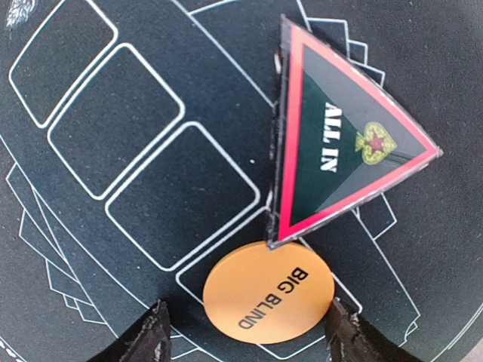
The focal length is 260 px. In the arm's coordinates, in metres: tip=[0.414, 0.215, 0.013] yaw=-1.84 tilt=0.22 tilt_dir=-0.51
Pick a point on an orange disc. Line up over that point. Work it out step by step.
Orange disc: pixel (266, 297)
Going straight down, the gripper lands at: (249, 316)
Gap right in the image ~ 0.006 m
Gap up in the image ~ 0.015 m
Image right, in the arm's axes = (cos(yaw), sin(yaw)) = (cos(-1.84), sin(-1.84)) = (-0.266, -0.964)
Image up, in the arm's axes = (-sin(yaw), cos(yaw)) = (0.964, -0.266)
Move = gap right * image right + gap up * image up = 0.006 * (-0.266, -0.964) + 0.015 * (0.964, -0.266) = (0.013, -0.010) m
New position = tip + move = (0.414, 0.215) + (0.013, -0.010) = (0.427, 0.205) m
Distance to move = sqrt(0.013**2 + (-0.010)**2) = 0.016 m
Already lined up (within 0.02 m)? 0.016 < 0.02, so yes
